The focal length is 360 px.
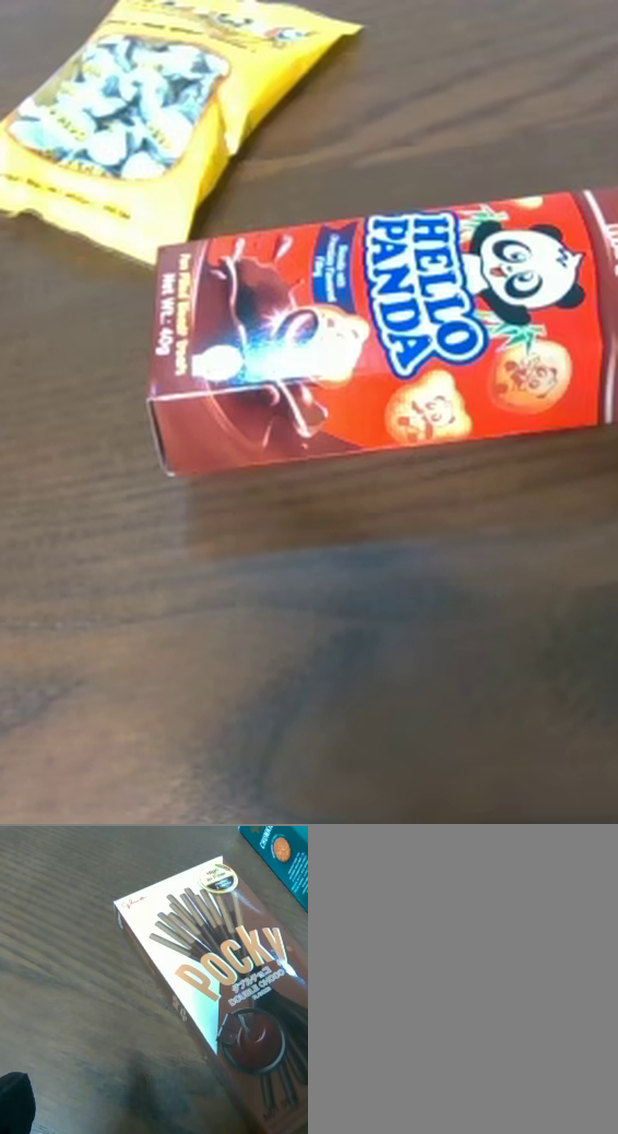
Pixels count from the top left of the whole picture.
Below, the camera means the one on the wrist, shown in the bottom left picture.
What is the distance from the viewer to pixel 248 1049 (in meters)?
0.16

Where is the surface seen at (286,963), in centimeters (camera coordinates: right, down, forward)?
(7.0, -0.9, 18.1)

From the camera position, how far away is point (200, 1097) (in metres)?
0.18

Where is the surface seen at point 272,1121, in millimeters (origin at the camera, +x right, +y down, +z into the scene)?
(51, 61, 149)

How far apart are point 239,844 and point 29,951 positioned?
0.17m

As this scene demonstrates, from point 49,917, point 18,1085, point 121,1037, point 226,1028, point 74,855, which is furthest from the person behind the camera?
point 74,855

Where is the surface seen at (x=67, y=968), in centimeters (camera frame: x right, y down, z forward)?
(-4.8, -0.7, 20.9)

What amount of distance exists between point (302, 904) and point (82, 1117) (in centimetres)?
18.5

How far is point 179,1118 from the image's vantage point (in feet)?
0.56

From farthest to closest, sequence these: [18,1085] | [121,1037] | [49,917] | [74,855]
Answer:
[74,855], [49,917], [121,1037], [18,1085]

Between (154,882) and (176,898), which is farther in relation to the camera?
(154,882)

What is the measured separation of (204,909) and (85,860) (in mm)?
101

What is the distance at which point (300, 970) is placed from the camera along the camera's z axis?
7.06 inches

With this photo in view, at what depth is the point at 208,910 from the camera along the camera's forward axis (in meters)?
0.20

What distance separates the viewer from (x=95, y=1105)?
17.5 cm

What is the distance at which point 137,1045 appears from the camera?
0.618 ft

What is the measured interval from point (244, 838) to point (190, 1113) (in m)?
0.20

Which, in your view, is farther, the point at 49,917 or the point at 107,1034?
the point at 49,917

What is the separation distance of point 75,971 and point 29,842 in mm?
111

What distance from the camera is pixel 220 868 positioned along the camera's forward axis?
0.697 feet

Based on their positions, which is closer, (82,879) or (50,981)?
(50,981)

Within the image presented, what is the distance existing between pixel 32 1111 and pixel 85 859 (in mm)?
188

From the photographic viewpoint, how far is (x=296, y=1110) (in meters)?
0.15
